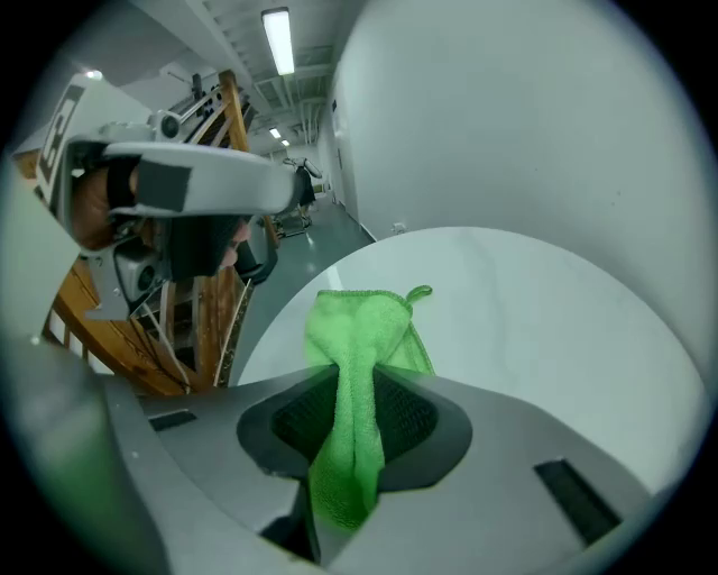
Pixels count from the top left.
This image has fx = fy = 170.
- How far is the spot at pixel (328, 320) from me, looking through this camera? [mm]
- 122 millimeters.
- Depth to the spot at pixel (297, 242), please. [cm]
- 233.5 centimeters.
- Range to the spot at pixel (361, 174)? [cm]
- 161.8 centimeters.
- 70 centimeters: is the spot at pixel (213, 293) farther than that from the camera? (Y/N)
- Y.
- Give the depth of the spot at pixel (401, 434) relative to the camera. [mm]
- 69 millimeters.
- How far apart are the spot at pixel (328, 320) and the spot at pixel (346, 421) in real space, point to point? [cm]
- 7.1 centimeters.
